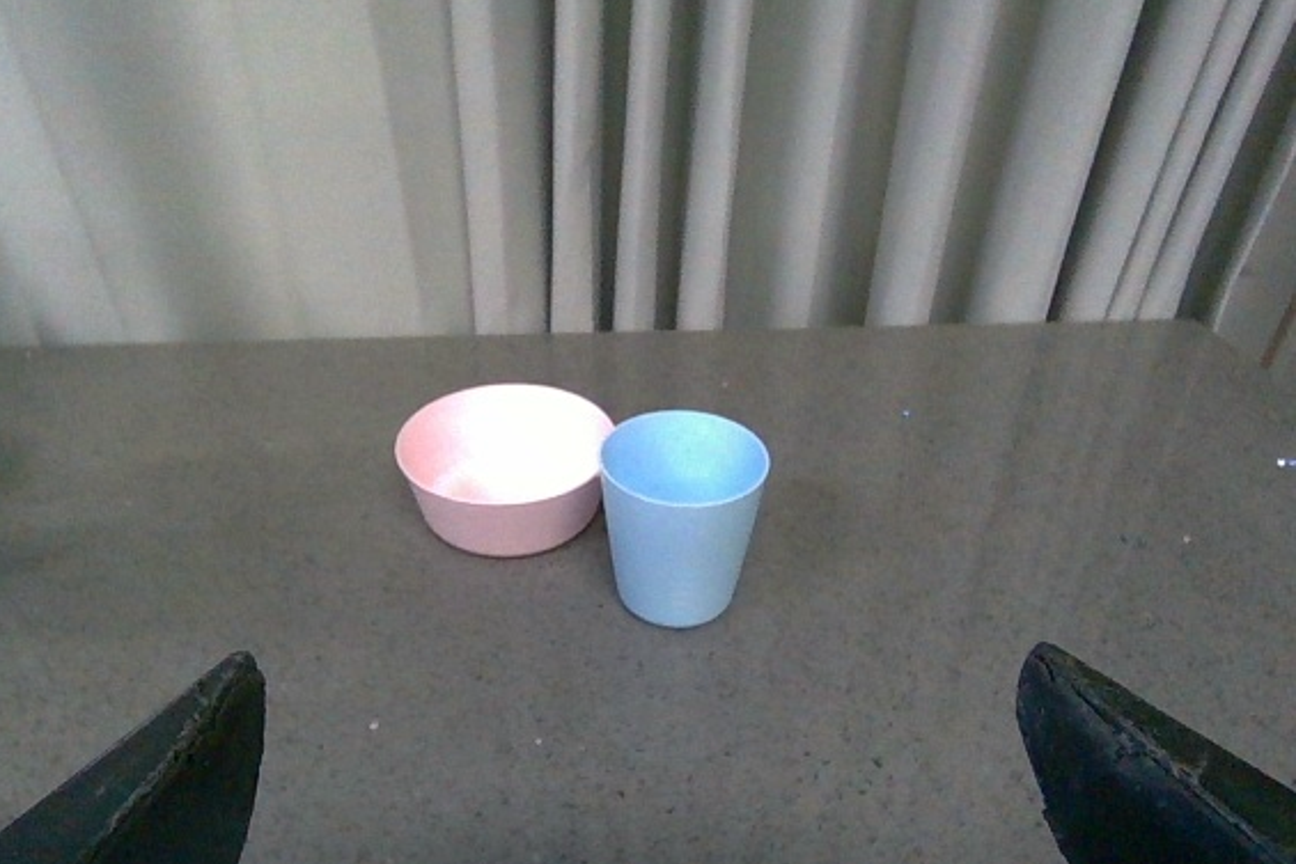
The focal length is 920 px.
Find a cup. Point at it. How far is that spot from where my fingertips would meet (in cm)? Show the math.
Where the fingertips would meet: pixel (634, 674), depth: about 10.0 cm
Cup: pixel (686, 470), depth: about 45.5 cm
Ahead = object depth - fingertip depth = 45.5 - 10.0 = 35.5 cm
Right of the fingertips: about 5.4 cm
Down from the fingertips: about -2.2 cm
Distance = sqrt(ahead^2 + right^2 + down^2) = sqrt(35.5^2 + 5.4^2 + (-2.2)^2) = 36.0 cm
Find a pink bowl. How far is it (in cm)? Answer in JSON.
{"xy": [498, 459], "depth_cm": 55.0}
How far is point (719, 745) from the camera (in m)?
0.379
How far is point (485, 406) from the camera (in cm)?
55.1
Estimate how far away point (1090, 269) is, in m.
0.688
